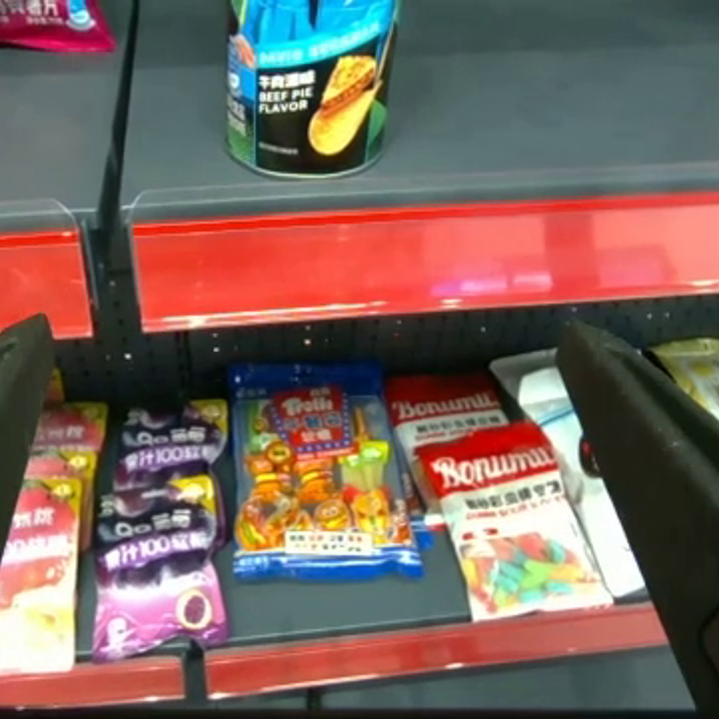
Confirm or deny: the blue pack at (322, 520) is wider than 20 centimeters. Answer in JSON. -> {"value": false}
